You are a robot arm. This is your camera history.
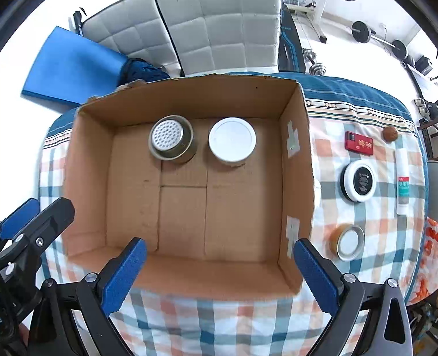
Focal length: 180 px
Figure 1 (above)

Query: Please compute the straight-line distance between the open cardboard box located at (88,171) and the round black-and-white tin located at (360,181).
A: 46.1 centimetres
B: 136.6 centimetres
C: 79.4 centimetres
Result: A
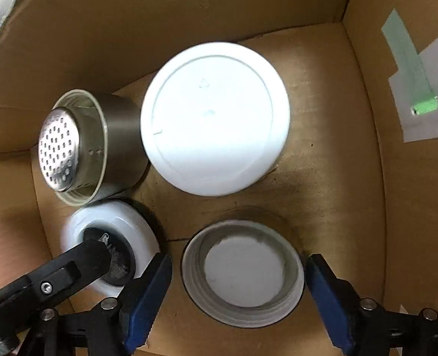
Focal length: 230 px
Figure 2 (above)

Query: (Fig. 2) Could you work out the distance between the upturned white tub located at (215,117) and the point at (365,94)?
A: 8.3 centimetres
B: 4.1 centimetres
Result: A
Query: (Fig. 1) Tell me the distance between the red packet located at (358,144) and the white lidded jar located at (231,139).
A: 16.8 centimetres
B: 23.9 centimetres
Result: B
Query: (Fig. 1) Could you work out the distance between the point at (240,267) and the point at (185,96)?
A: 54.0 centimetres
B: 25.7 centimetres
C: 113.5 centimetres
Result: B
